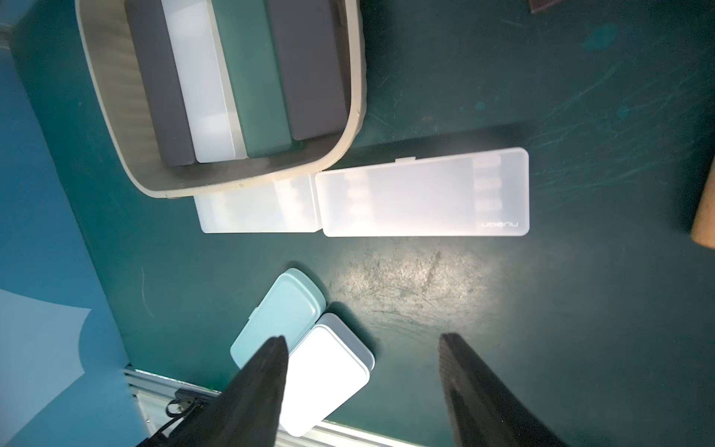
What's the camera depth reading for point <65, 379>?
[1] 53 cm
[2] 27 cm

1

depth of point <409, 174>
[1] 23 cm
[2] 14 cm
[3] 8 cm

1

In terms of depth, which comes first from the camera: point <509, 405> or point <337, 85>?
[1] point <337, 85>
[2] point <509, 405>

2

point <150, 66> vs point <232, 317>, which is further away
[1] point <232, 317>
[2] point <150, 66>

1

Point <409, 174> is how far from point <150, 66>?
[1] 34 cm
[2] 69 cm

1

